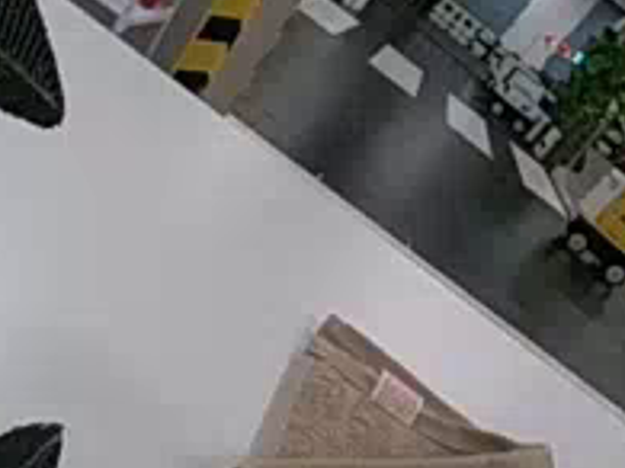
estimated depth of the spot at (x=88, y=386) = 0.268 m.
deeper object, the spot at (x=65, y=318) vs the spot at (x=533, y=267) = The spot at (x=533, y=267).
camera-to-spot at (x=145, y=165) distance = 0.433 m.
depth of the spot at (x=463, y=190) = 4.855 m.
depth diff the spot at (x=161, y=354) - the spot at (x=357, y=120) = -4.267 m.
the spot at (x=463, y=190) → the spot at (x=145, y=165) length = 4.578 m.
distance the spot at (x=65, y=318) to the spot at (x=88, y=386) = 0.036 m.
